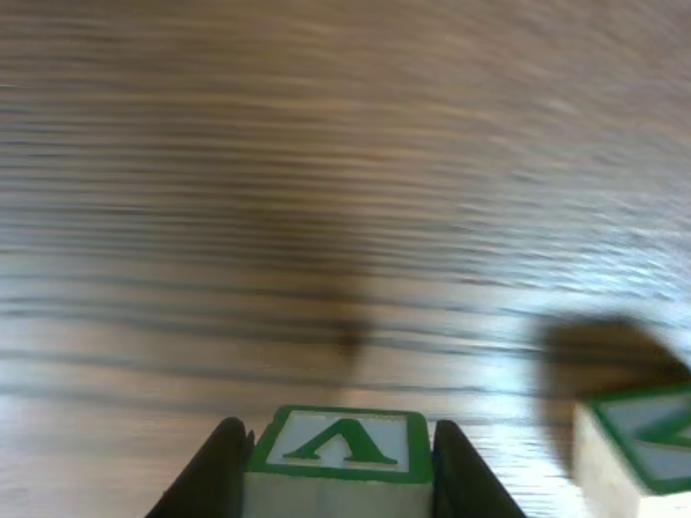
- Which side edge, right or left, could the green block at (690, 445) reach only after the longer sideways trip?
1) right
2) left
- 2
- From the camera's view, which side of the small green-lettered light-wood cube at (338, 469) faces away from the green block at (690, 445), left or right, so a sideways reach there won't hit the green block at (690, 445)?
1) left
2) right
- 1
